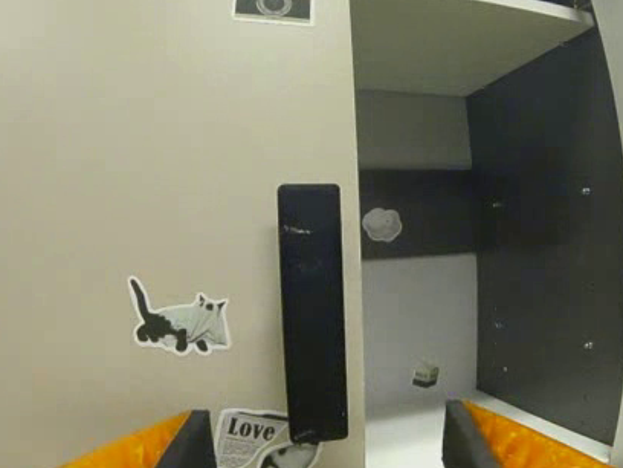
Of point (556,20) and point (173,83), the camera is closer to point (173,83).
The camera sees point (29,268) at a depth of 22.9 centimetres.
Measured in 3D, the distance from point (527,43) to point (173,83) is 34.7 centimetres.
As the crow flies, point (173,305) to point (556,20) is 39.3 centimetres.
From the camera's viewpoint, the farther of point (527,43) and point (173,305) is point (527,43).
